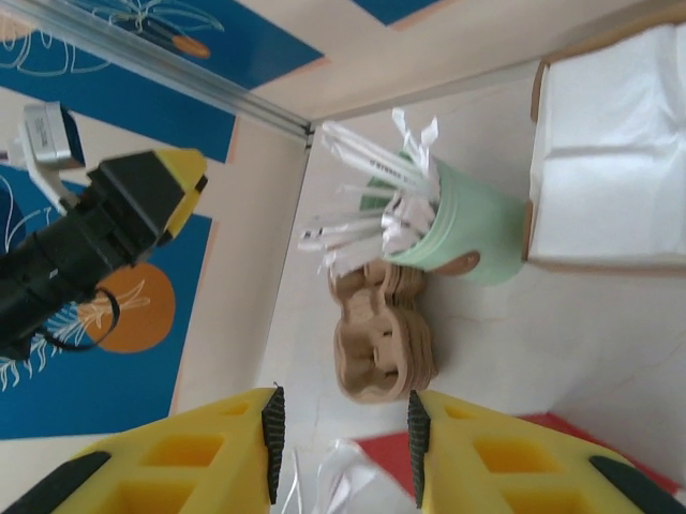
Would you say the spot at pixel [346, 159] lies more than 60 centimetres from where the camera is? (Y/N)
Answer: N
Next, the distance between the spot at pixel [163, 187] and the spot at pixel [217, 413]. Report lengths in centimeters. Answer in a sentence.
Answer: The distance from the spot at pixel [163, 187] to the spot at pixel [217, 413] is 25.5 centimetres.
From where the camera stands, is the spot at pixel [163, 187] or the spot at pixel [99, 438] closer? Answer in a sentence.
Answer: In this photo, of the spot at pixel [163, 187] and the spot at pixel [99, 438], the one closer to the camera is the spot at pixel [163, 187].
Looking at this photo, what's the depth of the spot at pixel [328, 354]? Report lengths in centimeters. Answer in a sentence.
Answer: The spot at pixel [328, 354] is at a depth of 66.2 centimetres.
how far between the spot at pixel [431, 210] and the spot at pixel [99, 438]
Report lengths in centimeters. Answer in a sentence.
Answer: The straight-line distance between the spot at pixel [431, 210] and the spot at pixel [99, 438] is 71.6 centimetres.
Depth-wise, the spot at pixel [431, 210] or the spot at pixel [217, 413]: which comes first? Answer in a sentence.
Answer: Of the spot at pixel [431, 210] and the spot at pixel [217, 413], the camera is closer to the spot at pixel [217, 413].
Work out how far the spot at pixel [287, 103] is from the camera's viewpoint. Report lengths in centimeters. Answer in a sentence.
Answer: The spot at pixel [287, 103] is at a depth of 80.8 centimetres.
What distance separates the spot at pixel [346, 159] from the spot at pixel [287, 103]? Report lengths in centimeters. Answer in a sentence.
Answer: Measured in 3D, the distance from the spot at pixel [346, 159] to the spot at pixel [287, 103] is 47.2 centimetres.
